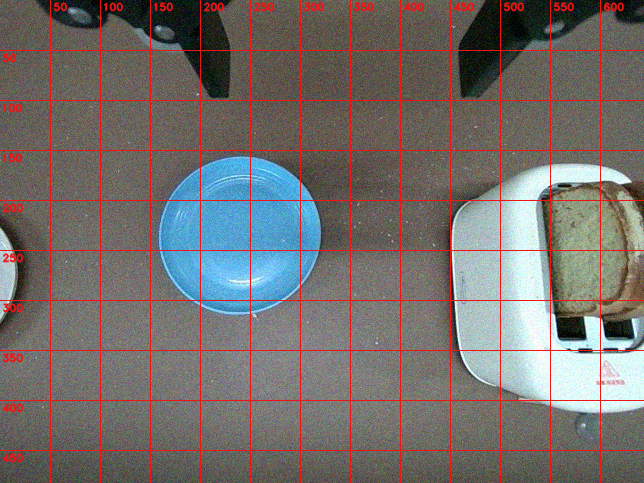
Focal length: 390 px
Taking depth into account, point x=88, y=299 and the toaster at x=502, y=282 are 480 mm apart.
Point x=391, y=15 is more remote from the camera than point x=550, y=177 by 214 mm.
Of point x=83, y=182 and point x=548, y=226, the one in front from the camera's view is point x=548, y=226.
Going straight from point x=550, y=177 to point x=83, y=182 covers 551 mm.
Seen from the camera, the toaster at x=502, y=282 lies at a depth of 361 mm.
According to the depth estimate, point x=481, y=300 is 406 mm from the camera.
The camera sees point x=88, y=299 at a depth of 488 mm.
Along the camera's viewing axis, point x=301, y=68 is 551 mm out.
